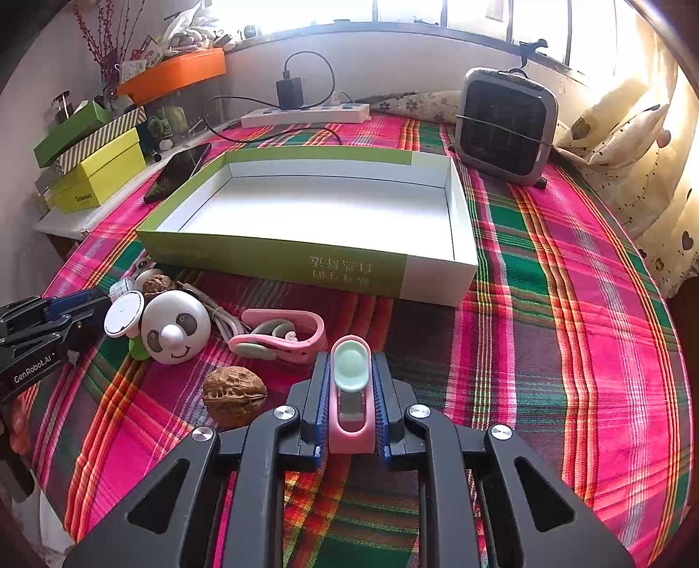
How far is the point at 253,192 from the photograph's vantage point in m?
0.246

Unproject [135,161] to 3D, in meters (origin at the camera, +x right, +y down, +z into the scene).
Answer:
(-0.426, -0.266, 0.364)

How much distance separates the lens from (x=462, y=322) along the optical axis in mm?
144

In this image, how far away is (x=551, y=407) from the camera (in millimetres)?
105

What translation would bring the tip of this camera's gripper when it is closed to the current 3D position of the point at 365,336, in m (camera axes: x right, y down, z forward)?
(0.009, -0.013, 0.013)

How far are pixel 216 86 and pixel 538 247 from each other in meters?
0.735

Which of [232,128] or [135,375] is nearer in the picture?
[135,375]

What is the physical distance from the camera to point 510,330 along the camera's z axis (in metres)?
0.139

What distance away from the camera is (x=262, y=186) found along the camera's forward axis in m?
0.253

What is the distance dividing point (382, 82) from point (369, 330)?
550mm

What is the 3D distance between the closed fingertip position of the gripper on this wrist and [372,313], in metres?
0.036

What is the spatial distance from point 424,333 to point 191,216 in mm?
234

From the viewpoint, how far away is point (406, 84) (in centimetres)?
42.6

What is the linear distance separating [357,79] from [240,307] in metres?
0.555

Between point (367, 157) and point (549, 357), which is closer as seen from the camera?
point (549, 357)

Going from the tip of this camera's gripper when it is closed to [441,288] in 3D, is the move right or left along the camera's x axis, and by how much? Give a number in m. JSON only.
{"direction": "right", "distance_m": 0.050}

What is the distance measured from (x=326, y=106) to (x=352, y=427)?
1.724ft

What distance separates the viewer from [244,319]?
0.460ft

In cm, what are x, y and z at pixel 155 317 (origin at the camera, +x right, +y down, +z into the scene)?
(-10.7, 1.4, 12.2)

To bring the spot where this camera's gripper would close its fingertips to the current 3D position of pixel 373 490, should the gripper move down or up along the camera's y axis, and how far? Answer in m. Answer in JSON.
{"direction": "down", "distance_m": 0.048}

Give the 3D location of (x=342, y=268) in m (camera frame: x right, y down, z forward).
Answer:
(-0.002, -0.013, 0.146)

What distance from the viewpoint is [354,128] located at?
37.7cm

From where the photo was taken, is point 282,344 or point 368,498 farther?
point 282,344

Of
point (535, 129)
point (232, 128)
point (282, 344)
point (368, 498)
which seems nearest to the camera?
point (368, 498)

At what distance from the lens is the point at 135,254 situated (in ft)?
0.667

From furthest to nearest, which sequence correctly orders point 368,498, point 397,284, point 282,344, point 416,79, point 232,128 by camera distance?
point 232,128
point 416,79
point 397,284
point 282,344
point 368,498

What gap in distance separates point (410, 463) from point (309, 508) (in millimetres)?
58
